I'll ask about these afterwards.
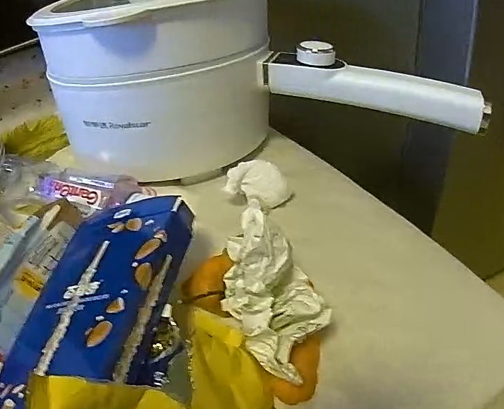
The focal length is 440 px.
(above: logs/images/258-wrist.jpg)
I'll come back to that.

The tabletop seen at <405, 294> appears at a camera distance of 292 millimeters.
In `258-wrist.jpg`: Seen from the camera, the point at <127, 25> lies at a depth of 301 millimeters.
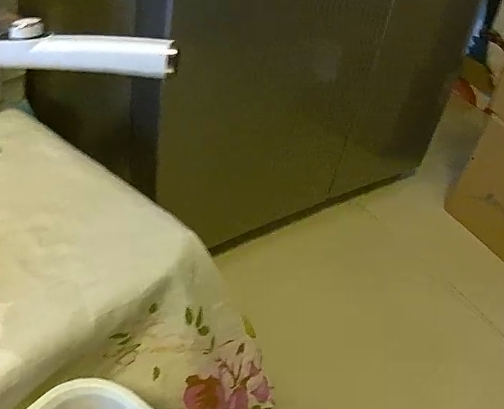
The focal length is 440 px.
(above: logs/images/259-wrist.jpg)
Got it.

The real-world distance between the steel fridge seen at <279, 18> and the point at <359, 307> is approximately 483 millimeters.
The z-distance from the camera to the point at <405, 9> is 687 millimeters.
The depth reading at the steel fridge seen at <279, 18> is 514 millimeters.
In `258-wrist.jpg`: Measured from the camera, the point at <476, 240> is 554 millimeters away.
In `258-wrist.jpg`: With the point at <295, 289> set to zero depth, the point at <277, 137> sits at 242 millimeters.
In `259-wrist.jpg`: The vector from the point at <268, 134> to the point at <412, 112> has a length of 462 millimeters.
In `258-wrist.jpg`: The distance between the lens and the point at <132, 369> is 194 millimeters.
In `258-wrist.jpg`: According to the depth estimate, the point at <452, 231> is 507 millimeters from the camera.
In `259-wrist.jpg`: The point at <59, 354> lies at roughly 233 millimeters from the camera.
